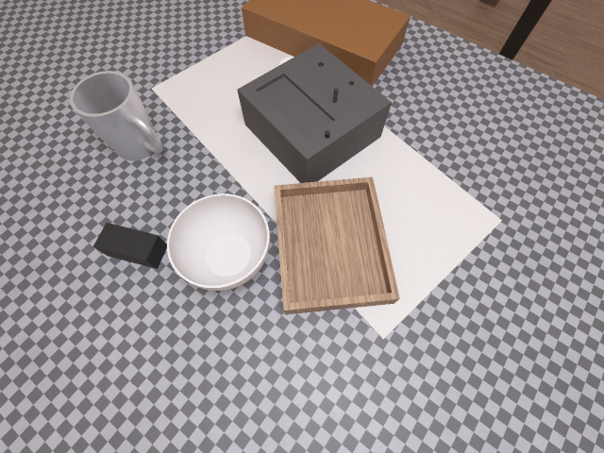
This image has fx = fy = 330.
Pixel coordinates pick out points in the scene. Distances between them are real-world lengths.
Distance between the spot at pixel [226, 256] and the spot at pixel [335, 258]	129 mm
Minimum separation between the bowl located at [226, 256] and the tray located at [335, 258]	12 mm
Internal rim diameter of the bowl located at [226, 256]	102 mm
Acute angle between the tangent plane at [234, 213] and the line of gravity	29°
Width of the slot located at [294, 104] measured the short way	45 mm
